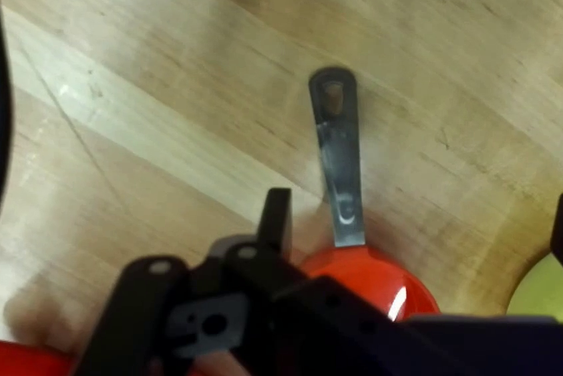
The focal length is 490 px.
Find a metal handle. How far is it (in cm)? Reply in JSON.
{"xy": [331, 82], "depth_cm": 21.2}
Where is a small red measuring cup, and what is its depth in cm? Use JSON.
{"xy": [352, 263], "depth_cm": 20.3}
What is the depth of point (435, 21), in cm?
21.3
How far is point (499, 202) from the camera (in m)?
0.24
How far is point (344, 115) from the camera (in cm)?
20.8
